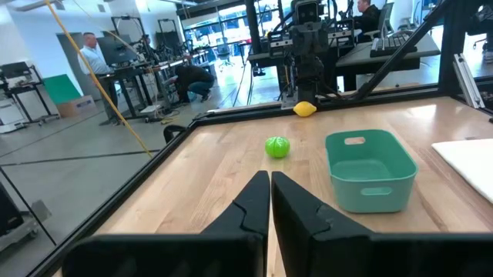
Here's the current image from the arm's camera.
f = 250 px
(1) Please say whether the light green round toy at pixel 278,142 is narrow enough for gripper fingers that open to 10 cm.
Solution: Yes
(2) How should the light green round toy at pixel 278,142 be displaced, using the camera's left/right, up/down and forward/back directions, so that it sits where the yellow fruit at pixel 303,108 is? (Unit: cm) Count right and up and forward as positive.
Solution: +9.2, +9.1, +19.1
